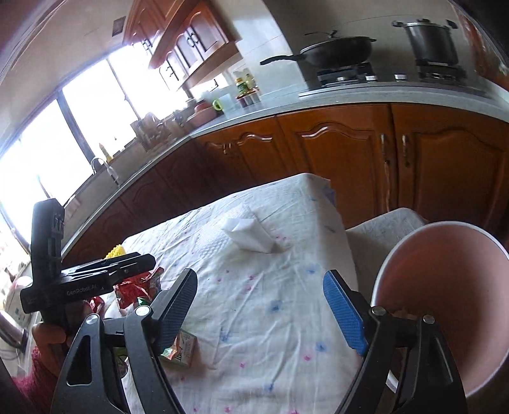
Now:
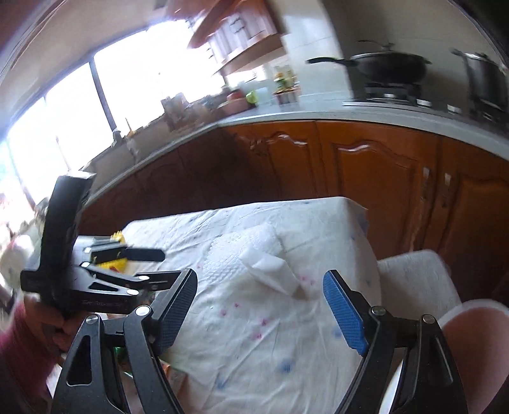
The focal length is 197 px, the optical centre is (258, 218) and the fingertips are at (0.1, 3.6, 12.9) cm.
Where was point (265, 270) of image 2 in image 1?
[242, 230]
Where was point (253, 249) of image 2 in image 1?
[232, 219]
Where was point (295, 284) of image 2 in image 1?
[271, 243]
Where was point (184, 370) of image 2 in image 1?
[193, 334]
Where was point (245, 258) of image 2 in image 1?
[227, 226]
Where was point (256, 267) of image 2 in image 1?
[236, 229]
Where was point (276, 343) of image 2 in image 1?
[263, 290]
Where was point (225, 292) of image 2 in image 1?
[217, 264]
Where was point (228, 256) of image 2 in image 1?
[214, 235]
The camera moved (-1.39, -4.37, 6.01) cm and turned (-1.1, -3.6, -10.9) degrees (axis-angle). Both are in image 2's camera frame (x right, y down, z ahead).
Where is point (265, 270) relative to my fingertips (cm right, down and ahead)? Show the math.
Same point in image 1: (242, 230)
Lens distortion: small
With the camera's turn undone = (242, 230) rotated by (1.1, 3.6, 10.9) degrees = (253, 224)
Shift in y = 224 - 270 = -46 px
Pixels from centre = 224 - 218 = 6 px
Depth = (focal length * move down - pixels from centre * move ahead) / shift = (197 * (-4.37) - 6 * 6.01) / (-46) = (-860.89 - 36.06) / (-46) = -896.95 / (-46) = 19.5 cm
Right of the camera ~ 0.8 cm
Down from the camera ~ 5.3 cm
Offset = (right, down, depth) - fingertips = (0.8, 5.3, 19.5) - (0.1, 3.6, 12.9) = (0.7, 1.7, 6.6) cm
Would the fingertips close on that exact spot? no
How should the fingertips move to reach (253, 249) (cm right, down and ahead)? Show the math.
Same point in image 1: (232, 219)
Lens distortion: small
With the camera's turn undone = (232, 219) rotated by (1.1, 3.6, 10.9) degrees = (245, 212)
Shift in y = 212 - 249 = -37 px
Pixels from centre = 212 - 218 = -6 px
Depth = (focal length * move down - pixels from centre * move ahead) / shift = (197 * (-4.37) - (-6) * 6.01) / (-37) = (-860.89 - (-36.06)) / (-37) = -824.83 / (-37) = 22.3 cm
Right of the camera = (x - centre x) * depth / focal length = (253 - 258) * 22.3 / 197 = -0.6 cm
Down from the camera = (y - centre y) * depth / focal length = (249 - 218) * 22.3 / 197 = 3.5 cm
Offset = (right, down, depth) - fingertips = (-0.6, 3.5, 22.3) - (0.1, 3.6, 12.9) = (-0.7, -0.1, 9.4) cm
Would the fingertips close on that exact spot? no
